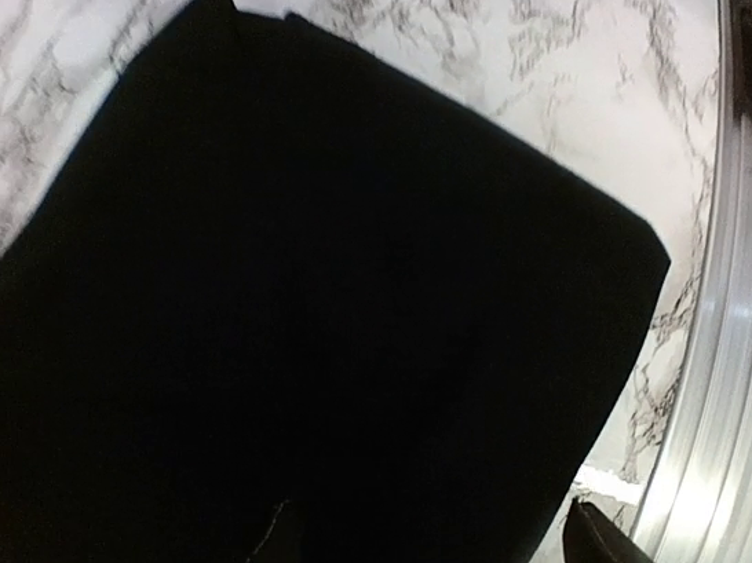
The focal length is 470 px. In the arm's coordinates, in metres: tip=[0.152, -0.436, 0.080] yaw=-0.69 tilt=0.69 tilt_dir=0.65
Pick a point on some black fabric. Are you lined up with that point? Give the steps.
Black fabric: pixel (291, 280)
Going straight down, the gripper lands at: (401, 486)
Offset right in the image ≈ -0.038 m
Offset up in the image ≈ 0.071 m
Image right, in the arm's axes = (cos(yaw), sin(yaw)) = (cos(-0.69), sin(-0.69)) = (0.771, -0.637)
Image up, in the arm's axes = (-sin(yaw), cos(yaw)) = (0.637, 0.771)
Move = offset right × image right + offset up × image up = -0.038 × (0.771, -0.637) + 0.071 × (0.637, 0.771) = (0.016, 0.079) m
Target = tip + move = (0.152, -0.436) + (0.016, 0.079) = (0.168, -0.357) m
Length of the move = √(0.016² + 0.079²) = 0.081 m
Lined up (within 0.02 m)? 0.081 ≥ 0.02, so no
